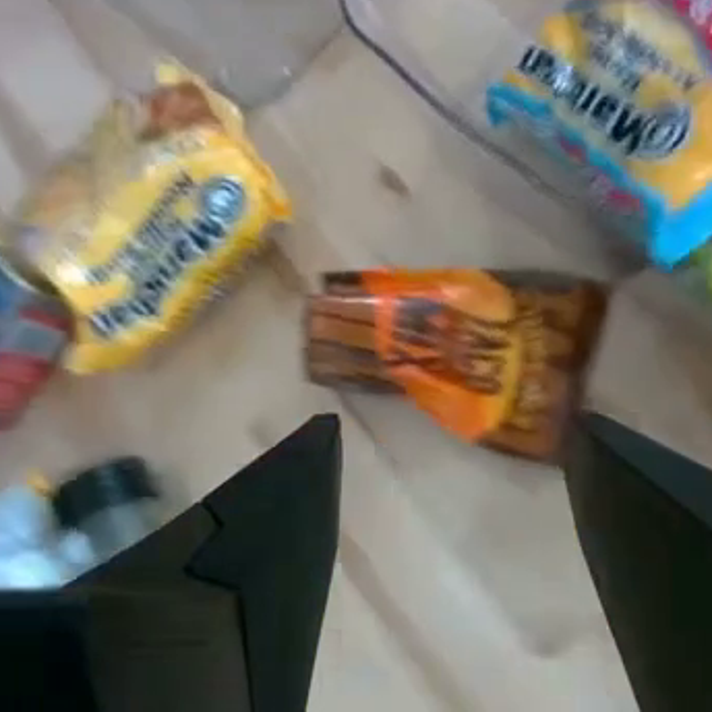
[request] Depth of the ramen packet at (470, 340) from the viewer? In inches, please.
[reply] 11
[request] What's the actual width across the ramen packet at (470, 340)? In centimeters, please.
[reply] 6
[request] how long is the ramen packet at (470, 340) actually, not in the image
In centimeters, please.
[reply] 11
